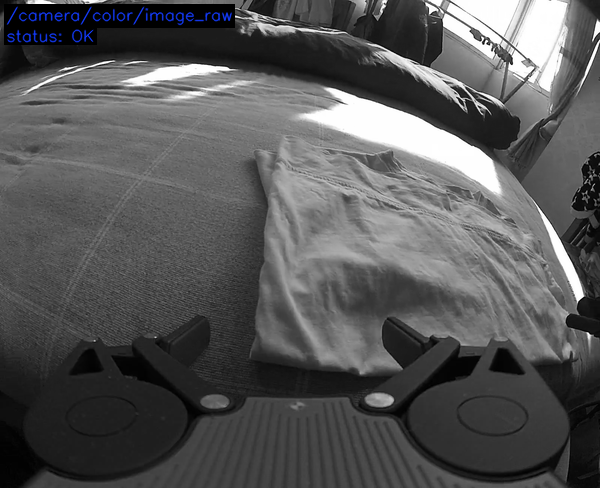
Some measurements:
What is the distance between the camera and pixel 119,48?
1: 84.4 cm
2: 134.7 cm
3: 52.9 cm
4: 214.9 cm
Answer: 3
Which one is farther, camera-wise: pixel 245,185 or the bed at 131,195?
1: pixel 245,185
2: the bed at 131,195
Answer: 1
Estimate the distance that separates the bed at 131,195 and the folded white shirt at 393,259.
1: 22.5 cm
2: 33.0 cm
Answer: 1
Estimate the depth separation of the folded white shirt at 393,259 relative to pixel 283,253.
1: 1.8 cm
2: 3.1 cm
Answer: 2
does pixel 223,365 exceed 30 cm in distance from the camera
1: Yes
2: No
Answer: 2
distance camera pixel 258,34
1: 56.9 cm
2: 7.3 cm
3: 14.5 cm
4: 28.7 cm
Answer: 1
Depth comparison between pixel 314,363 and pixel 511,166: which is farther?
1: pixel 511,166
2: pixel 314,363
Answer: 1
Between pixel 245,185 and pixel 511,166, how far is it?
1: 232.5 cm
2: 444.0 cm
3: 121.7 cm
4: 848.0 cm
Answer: 1
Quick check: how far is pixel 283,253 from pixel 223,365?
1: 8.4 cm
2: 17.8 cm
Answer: 1
